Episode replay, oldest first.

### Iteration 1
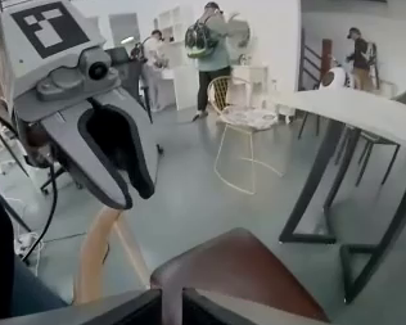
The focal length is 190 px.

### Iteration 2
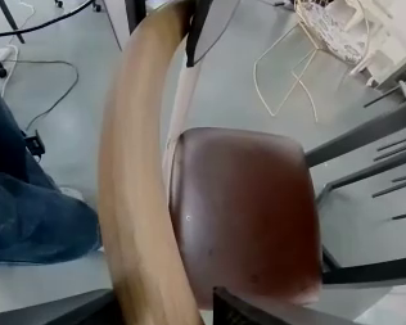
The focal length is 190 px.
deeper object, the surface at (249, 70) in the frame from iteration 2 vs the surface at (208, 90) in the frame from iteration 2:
the surface at (249, 70) in the frame from iteration 2
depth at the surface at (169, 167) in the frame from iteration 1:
1.77 m
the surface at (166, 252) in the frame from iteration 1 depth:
0.96 m
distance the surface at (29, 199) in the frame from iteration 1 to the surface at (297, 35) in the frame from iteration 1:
3.50 m
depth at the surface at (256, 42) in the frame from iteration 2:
1.43 m
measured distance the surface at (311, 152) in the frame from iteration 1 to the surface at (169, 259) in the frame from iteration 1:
1.75 m
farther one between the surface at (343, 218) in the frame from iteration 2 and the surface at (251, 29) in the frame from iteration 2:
the surface at (251, 29) in the frame from iteration 2
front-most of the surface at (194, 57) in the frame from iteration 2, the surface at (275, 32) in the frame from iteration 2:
the surface at (194, 57) in the frame from iteration 2
